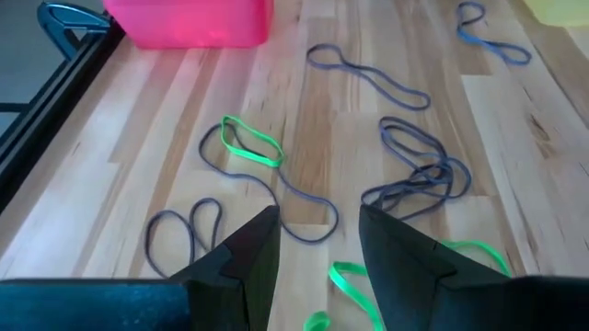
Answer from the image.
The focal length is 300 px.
What's farther from the viewpoint: the point at (31, 139) or the point at (344, 204)? Answer in a sentence. -> Given the point at (31, 139) and the point at (344, 204), the farther one from the lens is the point at (31, 139).
how far away is the point at (466, 213) from the camera in this shot
Answer in a sentence. -> The distance from the camera to the point at (466, 213) comes out to 22.2 centimetres.
How far would I have to move to get from the point at (156, 152) to the point at (466, 213) in a straight line? Answer in a sentence. -> The estimated distance from the point at (466, 213) to the point at (156, 152) is 26.6 centimetres.
